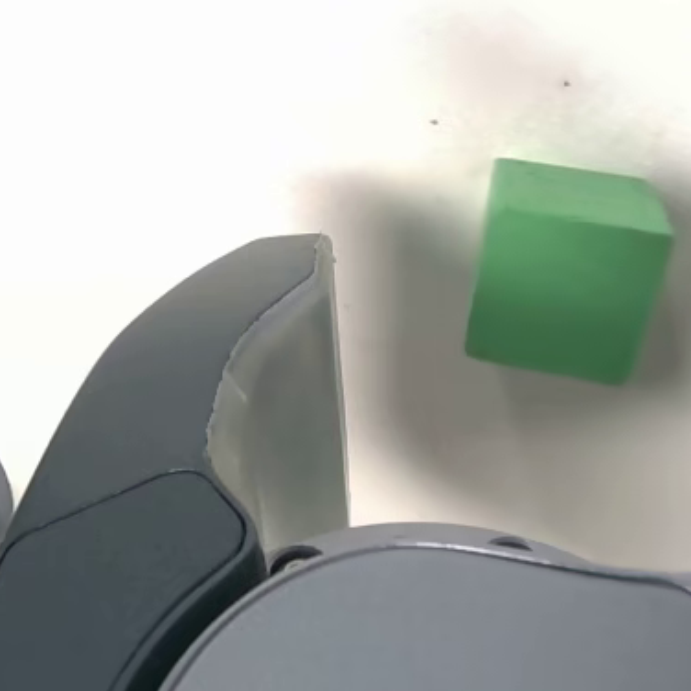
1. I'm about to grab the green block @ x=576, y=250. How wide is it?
1.6in
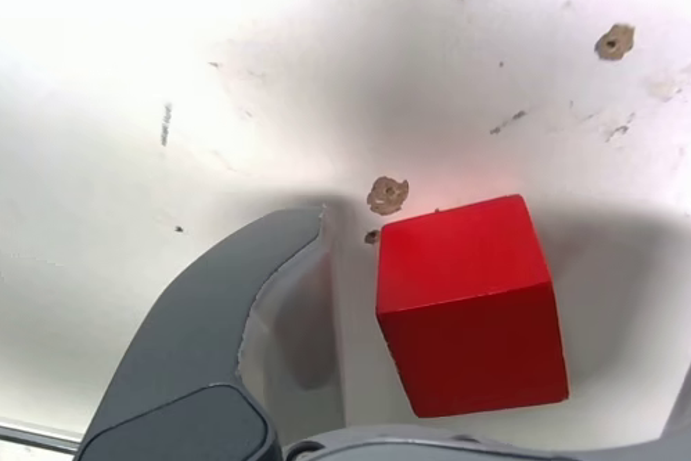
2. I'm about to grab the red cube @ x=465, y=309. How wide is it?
1.5in
